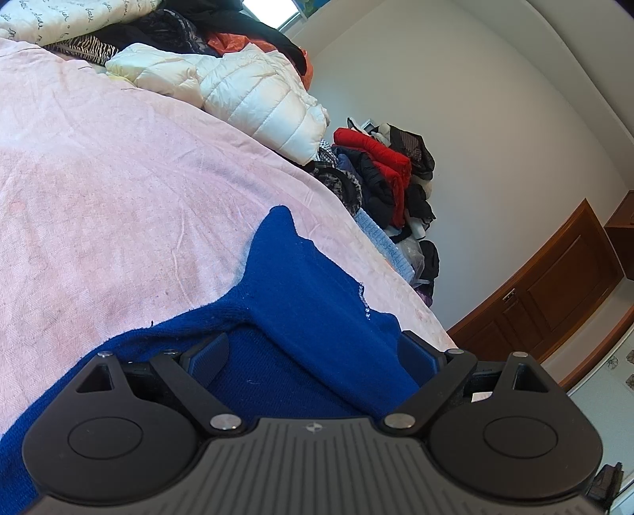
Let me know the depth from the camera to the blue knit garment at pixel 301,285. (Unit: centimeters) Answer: about 23.0 centimeters
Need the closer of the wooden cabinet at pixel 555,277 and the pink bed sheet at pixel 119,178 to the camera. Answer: the pink bed sheet
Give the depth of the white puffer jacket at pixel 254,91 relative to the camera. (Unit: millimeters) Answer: about 507 millimeters
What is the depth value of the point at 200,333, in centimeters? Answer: about 12.7 centimeters
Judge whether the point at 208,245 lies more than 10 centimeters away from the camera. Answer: yes
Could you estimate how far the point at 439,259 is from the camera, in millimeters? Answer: about 2130 millimeters
